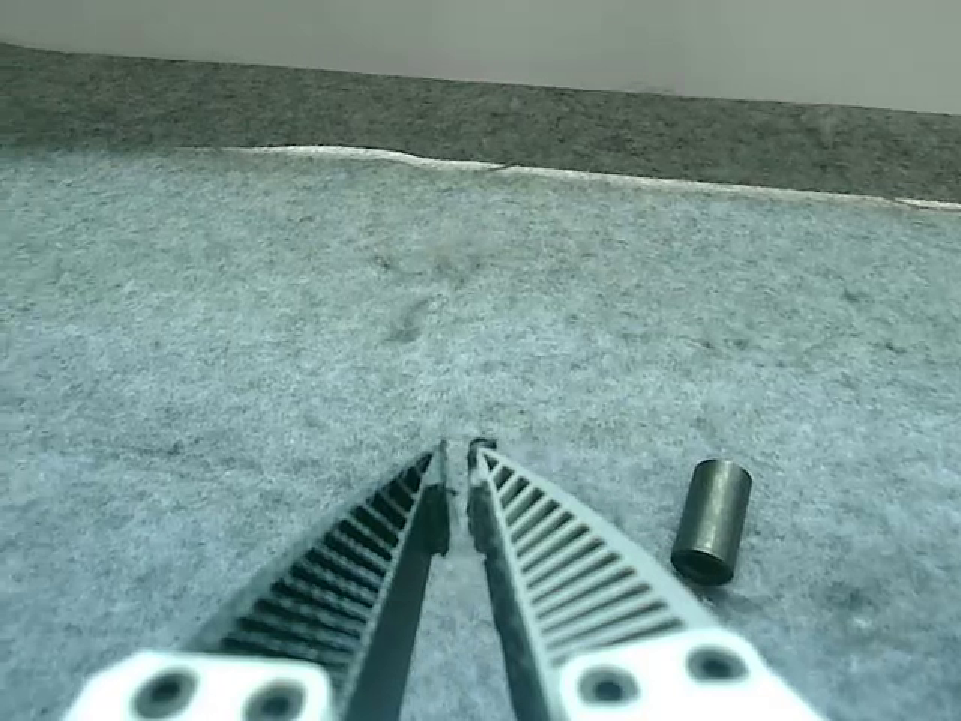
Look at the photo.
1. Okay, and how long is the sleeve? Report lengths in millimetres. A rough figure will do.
Approximately 39 millimeters.
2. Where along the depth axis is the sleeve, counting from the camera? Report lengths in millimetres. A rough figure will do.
It's about 198 millimeters away.
